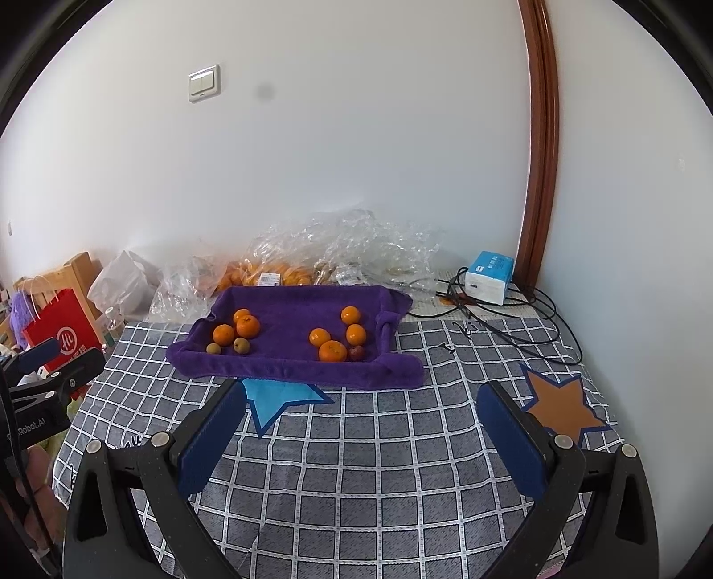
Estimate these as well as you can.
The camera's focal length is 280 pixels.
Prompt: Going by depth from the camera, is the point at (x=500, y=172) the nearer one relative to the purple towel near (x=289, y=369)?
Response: no

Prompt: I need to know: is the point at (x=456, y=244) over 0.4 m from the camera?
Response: yes

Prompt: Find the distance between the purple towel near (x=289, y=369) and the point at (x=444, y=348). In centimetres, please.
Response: about 23.6 cm

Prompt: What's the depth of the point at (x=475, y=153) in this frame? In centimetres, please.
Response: about 52.4 cm

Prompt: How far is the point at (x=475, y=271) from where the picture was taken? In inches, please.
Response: about 20.8 in

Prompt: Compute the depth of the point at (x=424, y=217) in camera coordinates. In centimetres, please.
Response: about 61.3 cm

